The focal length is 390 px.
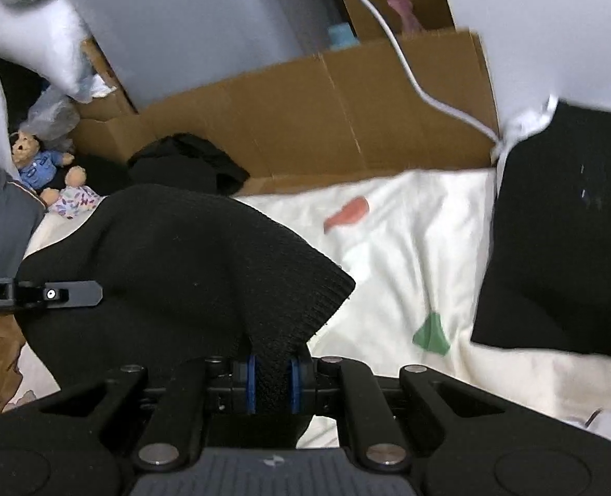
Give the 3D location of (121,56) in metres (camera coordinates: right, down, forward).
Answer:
(-0.423, -0.454, 0.752)

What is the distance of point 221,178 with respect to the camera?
77.9 centimetres

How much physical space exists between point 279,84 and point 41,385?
660 mm

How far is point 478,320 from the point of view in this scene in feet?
1.120

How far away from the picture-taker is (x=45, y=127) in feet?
2.677

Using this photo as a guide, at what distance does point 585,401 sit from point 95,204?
1088 mm

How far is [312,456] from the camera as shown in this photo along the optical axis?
0.199ft

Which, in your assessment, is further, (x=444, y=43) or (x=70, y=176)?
(x=70, y=176)

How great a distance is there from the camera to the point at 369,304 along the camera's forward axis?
42.5 cm

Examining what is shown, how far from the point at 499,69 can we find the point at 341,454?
0.513 m

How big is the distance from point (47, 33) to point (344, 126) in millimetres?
754

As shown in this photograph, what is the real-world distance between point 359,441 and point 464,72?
0.495 meters

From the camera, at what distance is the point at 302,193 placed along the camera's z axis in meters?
0.633

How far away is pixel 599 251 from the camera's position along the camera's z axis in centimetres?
27.6

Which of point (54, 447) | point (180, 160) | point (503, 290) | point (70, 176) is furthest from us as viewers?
point (70, 176)

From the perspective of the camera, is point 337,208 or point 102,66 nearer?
point 337,208

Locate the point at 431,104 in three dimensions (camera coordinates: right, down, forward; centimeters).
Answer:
(17.1, -19.1, 47.4)

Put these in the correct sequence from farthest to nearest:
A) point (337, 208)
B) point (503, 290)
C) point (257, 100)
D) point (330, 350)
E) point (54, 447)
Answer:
point (257, 100)
point (337, 208)
point (330, 350)
point (503, 290)
point (54, 447)

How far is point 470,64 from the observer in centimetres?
42.2

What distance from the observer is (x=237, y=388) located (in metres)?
0.093

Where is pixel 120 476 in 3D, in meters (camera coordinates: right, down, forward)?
(-0.029, 0.036, 0.048)

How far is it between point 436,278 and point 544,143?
8.33 inches

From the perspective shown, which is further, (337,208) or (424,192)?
(337,208)
